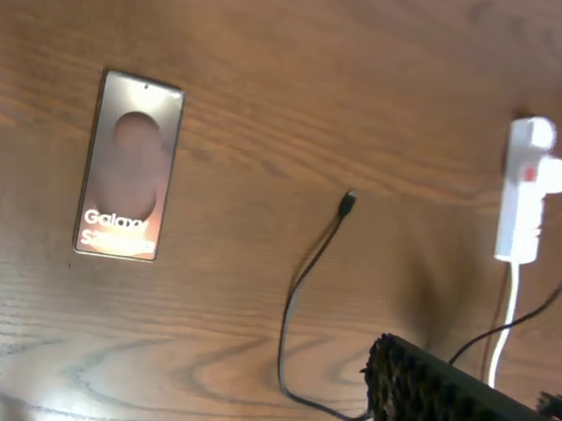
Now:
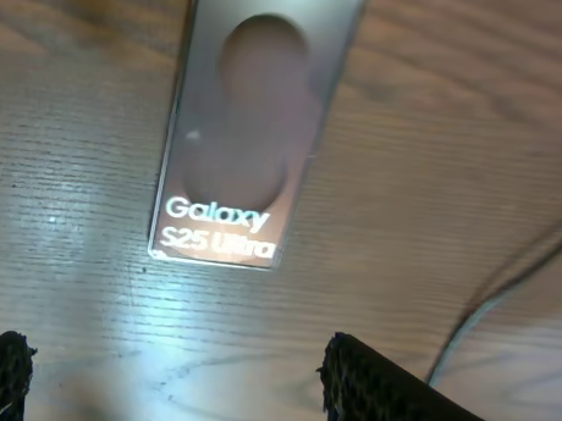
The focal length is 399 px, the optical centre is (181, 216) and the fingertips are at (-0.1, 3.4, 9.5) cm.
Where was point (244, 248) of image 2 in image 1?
[135, 245]
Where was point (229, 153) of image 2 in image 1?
[121, 184]
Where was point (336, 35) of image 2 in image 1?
[172, 125]
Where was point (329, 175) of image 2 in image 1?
[180, 201]
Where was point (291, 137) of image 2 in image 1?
[156, 176]
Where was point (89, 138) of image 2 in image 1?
[40, 176]
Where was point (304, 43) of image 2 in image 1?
[157, 128]
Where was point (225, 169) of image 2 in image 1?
[120, 193]
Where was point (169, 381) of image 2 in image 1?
[86, 368]
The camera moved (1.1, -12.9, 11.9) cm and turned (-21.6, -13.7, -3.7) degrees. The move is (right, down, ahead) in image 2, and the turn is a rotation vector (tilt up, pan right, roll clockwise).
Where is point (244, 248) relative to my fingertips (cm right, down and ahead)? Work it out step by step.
In image 1: (135, 245)
Lens distortion: small
With the camera's turn undone = (135, 245) rotated by (21.6, 13.7, 3.7) degrees = (235, 90)
Parallax in y = 90 - 248 = -158 px
Pixels from centre = 90 - 216 = -126 px
Depth = (focal length · move down - pixels from centre · move ahead) / parallax = (399 · (-12.9) - (-126) · 11.9) / (-158) = (-5147.1 - (-1499.4)) / (-158) = -3647.7 / (-158) = 23.1 cm
Right of the camera = (x - centre x) · depth / focal length = (244 - 181) · 23.1 / 399 = 3.6 cm
Down from the camera = (y - centre y) · depth / focal length = (248 - 216) · 23.1 / 399 = 1.9 cm
Offset = (right, down, depth) - fingertips = (3.6, 1.9, 23.1) - (-0.1, 3.4, 9.5) = (3.7, -1.5, 13.6) cm
Between the fingers? no
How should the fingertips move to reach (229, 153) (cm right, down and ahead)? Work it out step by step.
In image 1: (121, 184)
Lens distortion: small
With the camera's turn undone = (121, 184) rotated by (21.6, 13.7, 3.7) degrees = (224, 19)
Parallax in y = 19 - 153 = -134 px
Pixels from centre = 19 - 216 = -197 px
Depth = (focal length · move down - pixels from centre · move ahead) / parallax = (399 · (-12.9) - (-197) · 11.9) / (-134) = (-5147.1 - (-2344.3)) / (-134) = -2802.8 / (-134) = 20.9 cm
Right of the camera = (x - centre x) · depth / focal length = (229 - 181) · 20.9 / 399 = 2.5 cm
Down from the camera = (y - centre y) · depth / focal length = (153 - 216) · 20.9 / 399 = -3.3 cm
Offset = (right, down, depth) - fingertips = (2.5, -3.3, 20.9) - (-0.1, 3.4, 9.5) = (2.6, -6.7, 11.4) cm
Between the fingers? no
